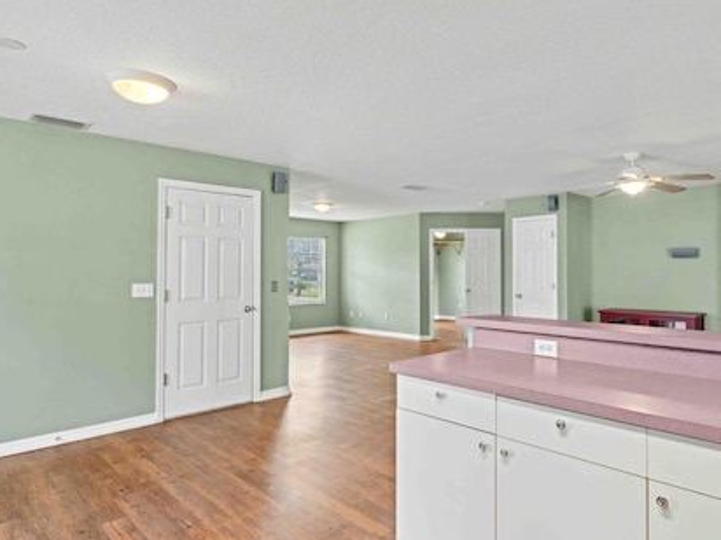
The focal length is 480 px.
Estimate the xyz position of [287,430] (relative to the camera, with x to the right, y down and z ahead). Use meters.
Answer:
(-0.57, 1.33, 4.02)

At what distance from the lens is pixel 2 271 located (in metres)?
3.80

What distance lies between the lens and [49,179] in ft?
13.2

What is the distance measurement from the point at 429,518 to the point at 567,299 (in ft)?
17.5

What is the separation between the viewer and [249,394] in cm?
492

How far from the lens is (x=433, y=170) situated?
210 inches

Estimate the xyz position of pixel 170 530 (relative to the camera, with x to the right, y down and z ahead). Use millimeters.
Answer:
(-932, 1315, 2531)

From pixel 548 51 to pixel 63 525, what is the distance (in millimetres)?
3492

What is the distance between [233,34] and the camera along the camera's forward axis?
8.04 ft

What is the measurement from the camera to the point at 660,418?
1.23 meters

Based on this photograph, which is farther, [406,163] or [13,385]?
[406,163]

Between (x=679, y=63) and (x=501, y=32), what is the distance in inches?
42.7

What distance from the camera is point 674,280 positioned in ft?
19.9

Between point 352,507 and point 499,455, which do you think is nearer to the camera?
point 499,455

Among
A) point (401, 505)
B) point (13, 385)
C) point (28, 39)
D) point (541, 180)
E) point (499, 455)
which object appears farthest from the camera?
point (541, 180)

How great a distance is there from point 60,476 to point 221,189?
8.55ft

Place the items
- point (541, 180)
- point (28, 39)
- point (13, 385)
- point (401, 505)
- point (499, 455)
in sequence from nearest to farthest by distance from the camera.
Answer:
point (499, 455)
point (401, 505)
point (28, 39)
point (13, 385)
point (541, 180)

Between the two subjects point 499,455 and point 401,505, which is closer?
point 499,455

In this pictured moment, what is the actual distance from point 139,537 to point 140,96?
2379 millimetres

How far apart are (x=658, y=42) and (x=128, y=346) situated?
4.33 metres

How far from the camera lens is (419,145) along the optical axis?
432 cm

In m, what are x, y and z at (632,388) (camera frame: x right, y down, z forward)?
(0.94, 0.41, 1.52)

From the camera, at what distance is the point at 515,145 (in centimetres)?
422
